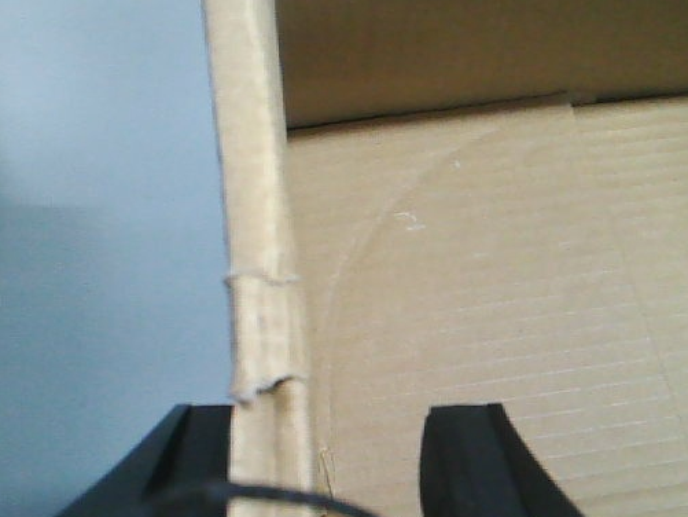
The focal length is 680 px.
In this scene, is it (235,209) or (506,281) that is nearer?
(235,209)

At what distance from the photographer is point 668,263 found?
0.30 meters

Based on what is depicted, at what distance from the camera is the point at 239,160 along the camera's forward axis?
9.7 cm

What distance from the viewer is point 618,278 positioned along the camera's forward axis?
29.8 centimetres

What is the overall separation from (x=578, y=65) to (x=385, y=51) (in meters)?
0.09

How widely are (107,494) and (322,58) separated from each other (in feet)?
0.73

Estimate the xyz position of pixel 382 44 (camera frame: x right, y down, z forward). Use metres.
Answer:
(0.015, -0.085, 0.269)

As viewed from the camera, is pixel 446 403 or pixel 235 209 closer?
pixel 235 209

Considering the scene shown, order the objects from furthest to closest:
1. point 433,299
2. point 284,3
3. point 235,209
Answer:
point 433,299 → point 284,3 → point 235,209

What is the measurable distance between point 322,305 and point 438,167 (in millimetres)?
87

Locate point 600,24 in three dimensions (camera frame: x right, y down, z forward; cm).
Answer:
(10.5, -9.6, 28.1)

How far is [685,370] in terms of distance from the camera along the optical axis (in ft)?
0.94

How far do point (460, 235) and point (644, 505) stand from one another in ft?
0.42

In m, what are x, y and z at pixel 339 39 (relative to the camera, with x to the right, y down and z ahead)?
(-0.002, -0.086, 0.266)

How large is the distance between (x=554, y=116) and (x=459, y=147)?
4.7 cm

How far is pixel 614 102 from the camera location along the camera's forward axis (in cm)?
31.7

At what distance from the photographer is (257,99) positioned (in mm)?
103

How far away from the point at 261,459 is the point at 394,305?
210mm

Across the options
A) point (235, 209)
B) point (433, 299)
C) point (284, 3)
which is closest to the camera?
point (235, 209)

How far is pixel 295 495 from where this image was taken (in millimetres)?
85

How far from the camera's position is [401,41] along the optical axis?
0.27 meters

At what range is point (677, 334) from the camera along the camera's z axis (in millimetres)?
291

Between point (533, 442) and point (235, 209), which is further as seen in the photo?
point (533, 442)
